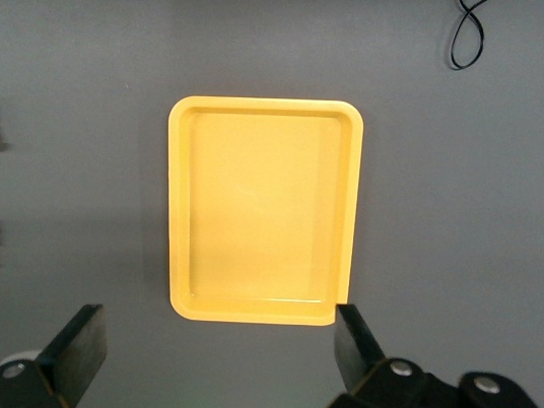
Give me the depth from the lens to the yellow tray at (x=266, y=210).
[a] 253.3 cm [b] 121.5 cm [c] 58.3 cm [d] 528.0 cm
[c]
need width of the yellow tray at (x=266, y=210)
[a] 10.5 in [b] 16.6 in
[a]
